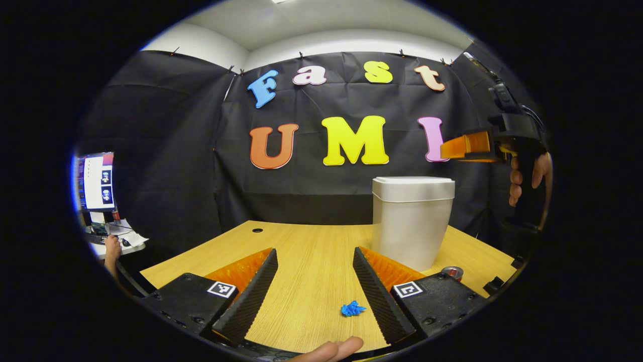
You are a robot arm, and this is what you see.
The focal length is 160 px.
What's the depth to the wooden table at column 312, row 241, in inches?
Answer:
21.4
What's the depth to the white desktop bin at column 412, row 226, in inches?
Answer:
11.1
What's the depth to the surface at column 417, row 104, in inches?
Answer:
27.2
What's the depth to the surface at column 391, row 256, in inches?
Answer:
11.8
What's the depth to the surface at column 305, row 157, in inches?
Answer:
31.3
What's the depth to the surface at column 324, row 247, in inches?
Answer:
19.7
